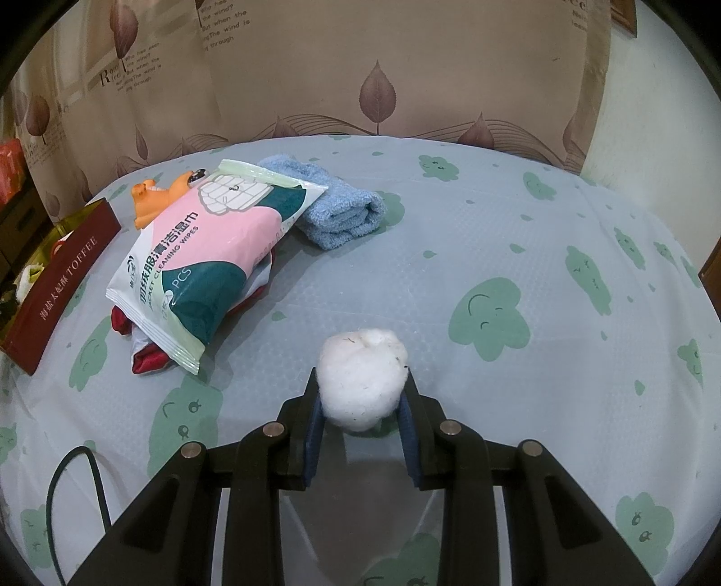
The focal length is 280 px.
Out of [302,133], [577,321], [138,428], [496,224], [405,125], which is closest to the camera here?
[138,428]

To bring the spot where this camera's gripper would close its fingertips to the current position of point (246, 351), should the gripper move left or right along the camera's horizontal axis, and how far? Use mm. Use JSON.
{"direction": "left", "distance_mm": 61}

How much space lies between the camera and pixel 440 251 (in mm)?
183

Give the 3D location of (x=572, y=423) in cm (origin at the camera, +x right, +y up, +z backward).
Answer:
(10.9, -6.0, -10.1)

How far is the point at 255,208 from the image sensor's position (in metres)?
0.138

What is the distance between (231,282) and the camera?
0.415ft

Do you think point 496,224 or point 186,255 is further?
point 496,224

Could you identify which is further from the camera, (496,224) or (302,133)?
(302,133)

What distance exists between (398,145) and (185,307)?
0.322 m

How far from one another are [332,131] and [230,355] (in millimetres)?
361

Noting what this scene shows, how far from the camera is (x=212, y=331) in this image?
12.1 centimetres

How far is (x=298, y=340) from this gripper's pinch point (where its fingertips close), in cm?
4.0

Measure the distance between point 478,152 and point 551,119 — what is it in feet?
0.419

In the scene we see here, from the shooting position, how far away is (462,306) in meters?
0.152

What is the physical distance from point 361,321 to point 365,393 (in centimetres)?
5.9

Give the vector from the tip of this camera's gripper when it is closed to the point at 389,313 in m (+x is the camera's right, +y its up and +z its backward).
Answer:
(0.015, 0.032, -0.022)

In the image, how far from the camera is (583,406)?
4.16 inches

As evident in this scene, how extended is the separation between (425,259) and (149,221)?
210mm

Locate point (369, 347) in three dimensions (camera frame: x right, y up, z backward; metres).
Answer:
(0.004, -0.016, -0.105)

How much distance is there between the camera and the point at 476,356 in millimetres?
131

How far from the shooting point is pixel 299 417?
0.271 feet

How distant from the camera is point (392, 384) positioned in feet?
0.316

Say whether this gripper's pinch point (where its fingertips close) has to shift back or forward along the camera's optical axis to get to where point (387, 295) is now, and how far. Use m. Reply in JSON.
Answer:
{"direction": "forward", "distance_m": 0.030}

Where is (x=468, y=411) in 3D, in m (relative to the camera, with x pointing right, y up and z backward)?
(0.050, -0.049, -0.114)

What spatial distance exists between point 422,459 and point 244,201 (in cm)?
15.0

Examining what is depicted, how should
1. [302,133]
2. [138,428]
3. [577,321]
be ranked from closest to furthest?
[138,428] < [577,321] < [302,133]
